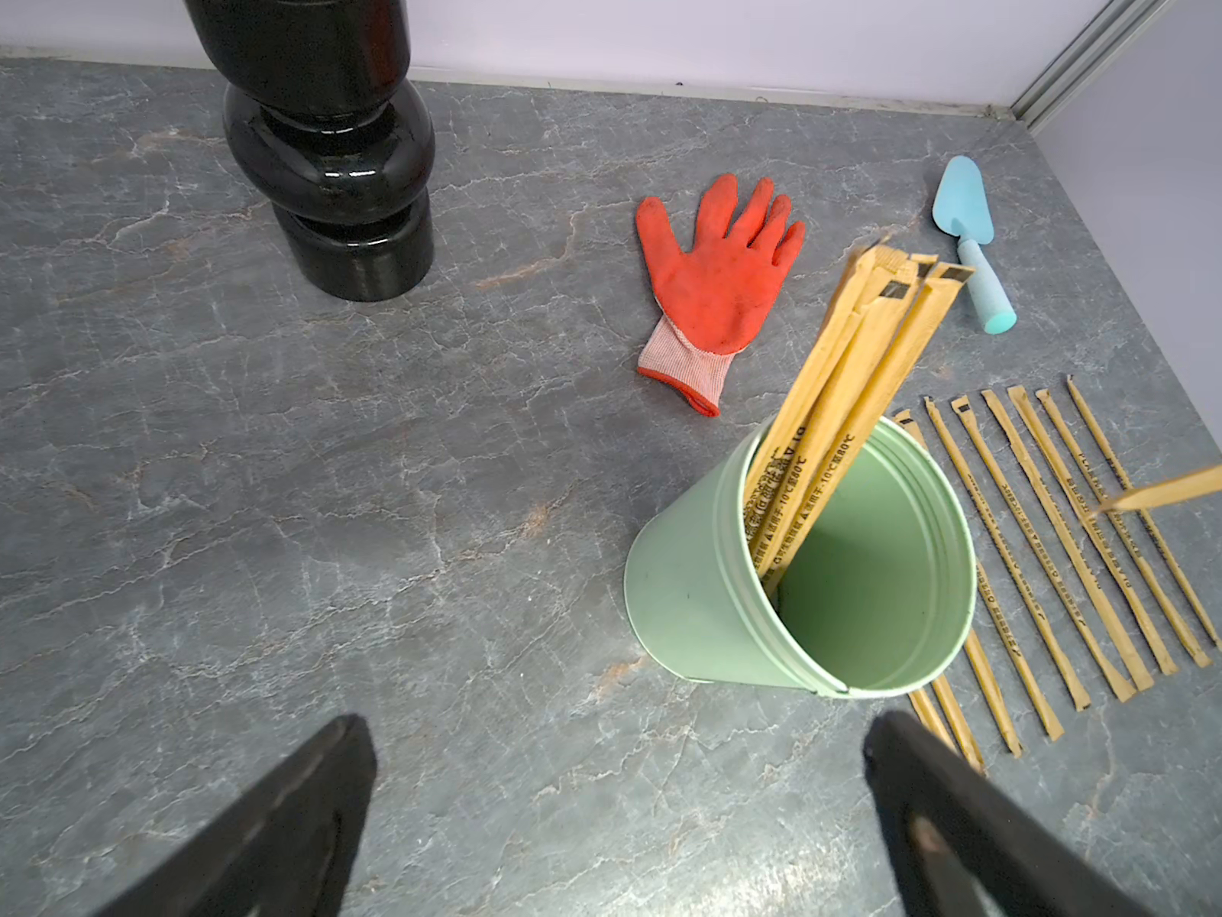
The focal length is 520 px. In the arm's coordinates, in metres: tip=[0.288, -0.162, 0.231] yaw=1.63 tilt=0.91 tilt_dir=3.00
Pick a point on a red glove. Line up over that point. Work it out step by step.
Red glove: at (720, 279)
Where the gripper would land: (513, 711)
Error right in the image ~ 0.142 m
Error up in the image ~ 0.293 m
Image right, in the arm's axes = (cos(yaw), sin(yaw)) = (cos(1.63), sin(1.63)) = (-0.059, 0.998)
Image up, in the arm's axes = (-sin(yaw), cos(yaw)) = (-0.998, -0.059)
Move = error right * image right + error up * image up = 0.142 * (-0.059, 0.998) + 0.293 * (-0.998, -0.059) = (-0.301, 0.124) m
New position = tip + move = (0.288, -0.162) + (-0.301, 0.124) = (-0.013, -0.038) m
Length of the move = sqrt((-0.301)**2 + 0.124**2) = 0.326 m
Lined up before moving (within 0.02 m)? 0.326 >= 0.02, so no
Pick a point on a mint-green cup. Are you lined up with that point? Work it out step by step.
Mint-green cup: at (696, 586)
Where the gripper would land: (513, 711)
Error right in the image ~ 0.063 m
Error up in the image ~ 0.046 m
Image right, in the arm's axes = (cos(yaw), sin(yaw)) = (cos(1.63), sin(1.63)) = (-0.059, 0.998)
Image up, in the arm's axes = (-sin(yaw), cos(yaw)) = (-0.998, -0.059)
Move = error right * image right + error up * image up = 0.063 * (-0.059, 0.998) + 0.046 * (-0.998, -0.059) = (-0.050, 0.060) m
New position = tip + move = (0.288, -0.162) + (-0.050, 0.060) = (0.238, -0.102) m
Length of the move = sqrt((-0.050)**2 + 0.060**2) = 0.078 m
Lined up (within 0.02 m)? 0.078 >= 0.02, so no
